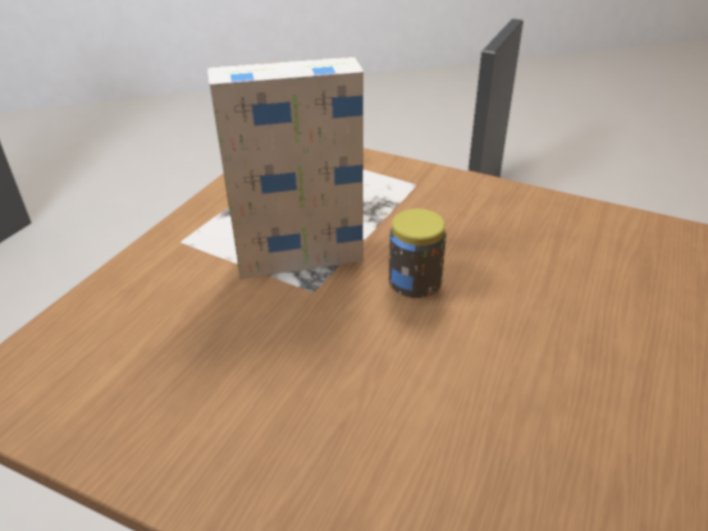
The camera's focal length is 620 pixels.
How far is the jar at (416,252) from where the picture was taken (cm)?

roughly 84.6 cm

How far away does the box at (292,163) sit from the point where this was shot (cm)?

roughly 84.3 cm

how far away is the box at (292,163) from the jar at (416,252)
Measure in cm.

roughly 20.8 cm

